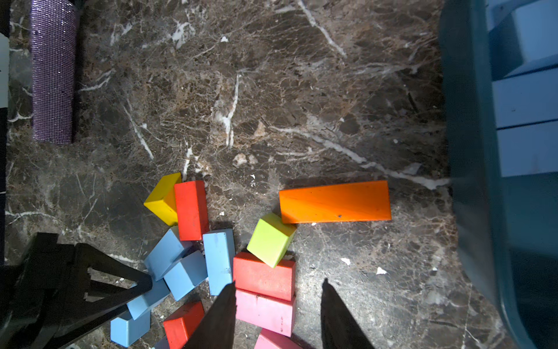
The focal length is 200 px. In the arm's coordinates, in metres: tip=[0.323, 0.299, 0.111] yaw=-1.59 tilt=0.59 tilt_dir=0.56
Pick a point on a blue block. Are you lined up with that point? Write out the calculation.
Blue block: at (219, 253)
Where the gripper would land: (312, 239)
Error right in the picture ≈ -0.092 m
Error up in the picture ≈ -0.018 m
Picture right, in the arm's axes = (cos(yaw), sin(yaw)) = (cos(-1.59), sin(-1.59)) = (-0.019, -1.000)
Picture up, in the arm's axes = (-sin(yaw), cos(yaw)) = (1.000, -0.019)
Move = error right × picture right + error up × picture up = -0.092 × (-0.019, -1.000) + (-0.018) × (1.000, -0.019) = (-0.016, 0.092) m
New position = tip + move = (0.323, 0.299) + (-0.016, 0.092) = (0.307, 0.391) m
Length of the move = √((-0.016)² + 0.092²) = 0.093 m
Lined up (within 0.02 m)? 0.093 ≥ 0.02, so no
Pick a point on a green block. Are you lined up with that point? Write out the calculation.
Green block: at (272, 236)
Where the gripper would land: (312, 239)
Error right in the picture ≈ -0.028 m
Error up in the picture ≈ 0.006 m
Picture right, in the arm's axes = (cos(yaw), sin(yaw)) = (cos(-1.59), sin(-1.59)) = (-0.019, -1.000)
Picture up, in the arm's axes = (-sin(yaw), cos(yaw)) = (1.000, -0.019)
Move = error right × picture right + error up × picture up = -0.028 × (-0.019, -1.000) + 0.006 × (1.000, -0.019) = (0.007, 0.028) m
New position = tip + move = (0.323, 0.299) + (0.007, 0.028) = (0.330, 0.327) m
Length of the move = √(0.007² + 0.028²) = 0.029 m
Lined up (within 0.02 m)? 0.029 ≥ 0.02, so no
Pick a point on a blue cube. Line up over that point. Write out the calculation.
Blue cube: at (128, 329)
Where the gripper would land: (312, 239)
Error right in the picture ≈ -0.208 m
Error up in the picture ≈ -0.110 m
Picture right, in the arm's axes = (cos(yaw), sin(yaw)) = (cos(-1.59), sin(-1.59)) = (-0.019, -1.000)
Picture up, in the arm's axes = (-sin(yaw), cos(yaw)) = (1.000, -0.019)
Move = error right × picture right + error up × picture up = -0.208 × (-0.019, -1.000) + (-0.110) × (1.000, -0.019) = (-0.106, 0.210) m
New position = tip + move = (0.323, 0.299) + (-0.106, 0.210) = (0.217, 0.509) m
Length of the move = √((-0.106)² + 0.210²) = 0.235 m
Lined up before the move (within 0.02 m)? 0.235 ≥ 0.02, so no
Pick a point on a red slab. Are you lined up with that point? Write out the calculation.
Red slab: at (189, 192)
Where the gripper would land: (312, 239)
Error right in the picture ≈ -0.129 m
Error up in the picture ≈ 0.040 m
Picture right, in the arm's axes = (cos(yaw), sin(yaw)) = (cos(-1.59), sin(-1.59)) = (-0.019, -1.000)
Picture up, in the arm's axes = (-sin(yaw), cos(yaw)) = (1.000, -0.019)
Move = error right × picture right + error up × picture up = -0.129 × (-0.019, -1.000) + 0.040 × (1.000, -0.019) = (0.042, 0.128) m
New position = tip + move = (0.323, 0.299) + (0.042, 0.128) = (0.365, 0.427) m
Length of the move = √(0.042² + 0.128²) = 0.135 m
Lined up (within 0.02 m)? 0.135 ≥ 0.02, so no
